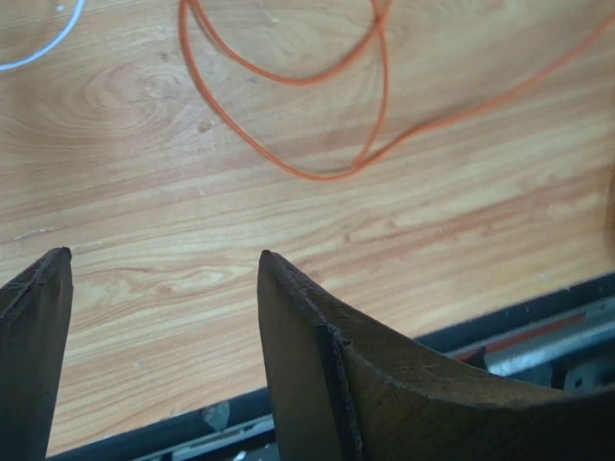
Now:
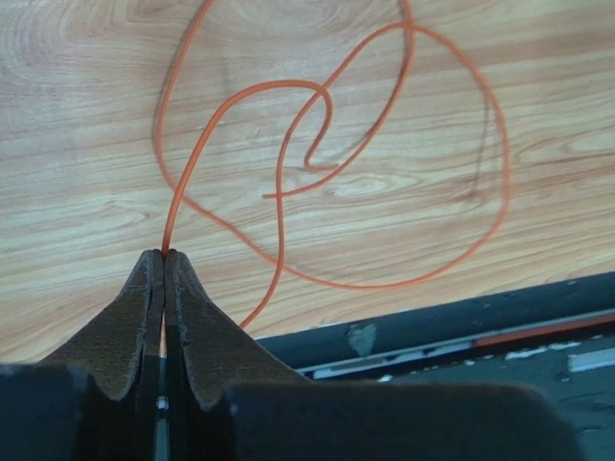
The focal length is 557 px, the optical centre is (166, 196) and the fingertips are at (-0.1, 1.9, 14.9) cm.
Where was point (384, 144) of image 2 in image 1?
[218, 237]
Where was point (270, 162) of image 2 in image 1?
[100, 265]
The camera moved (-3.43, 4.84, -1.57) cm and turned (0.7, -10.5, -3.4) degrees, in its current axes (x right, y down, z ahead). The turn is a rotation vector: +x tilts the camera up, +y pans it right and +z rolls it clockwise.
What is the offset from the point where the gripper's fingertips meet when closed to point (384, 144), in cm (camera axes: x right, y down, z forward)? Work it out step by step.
Match in image 1: (218, 237)
Lens distortion: small
With the camera's turn undone = (218, 237) rotated by (-0.7, 10.5, 3.4) degrees = (321, 252)
Shift in y = 252 − 144 = 108 px
Pixels from centre = 252 − 196 = 56 px
Depth = (focal length × move down − pixels from centre × move ahead) / shift = (557 × 4.84 − 56 × (-1.57)) / 108 = (2695.88 − (-87.92)) / 108 = 2783.8 / 108 = 25.8 cm
Right of the camera = (x − centre x) × depth / focal length = (384 − 166) × 25.8 / 557 = 10.1 cm
Down from the camera = (y − centre y) × depth / focal length = (144 − 196) × 25.8 / 557 = -2.4 cm
Offset = (right, down, depth) − fingertips = (10.1, -2.4, 25.8) − (-0.1, 1.9, 14.9) = (10.2, -4.3, 10.9) cm
If I closed now, would that point be between the fingertips? no
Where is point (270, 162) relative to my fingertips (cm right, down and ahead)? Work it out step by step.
Match in image 1: (100, 265)
Lens distortion: small
With the camera's turn undone = (100, 265) rotated by (-0.7, 10.5, 3.4) degrees = (198, 271)
Shift in y = 271 − 162 = 109 px
Pixels from centre = 271 − 196 = 75 px
Depth = (focal length × move down − pixels from centre × move ahead) / shift = (557 × 4.84 − 75 × (-1.57)) / 109 = (2695.88 − (-117.75)) / 109 = 2813.63 / 109 = 25.8 cm
Right of the camera = (x − centre x) × depth / focal length = (270 − 166) × 25.8 / 557 = 4.8 cm
Down from the camera = (y − centre y) × depth / focal length = (162 − 196) × 25.8 / 557 = -1.6 cm
Offset = (right, down, depth) − fingertips = (4.8, -1.6, 25.8) − (-0.1, 1.9, 14.9) = (4.9, -3.5, 10.9) cm
If I closed now, would that point be between the fingertips? no
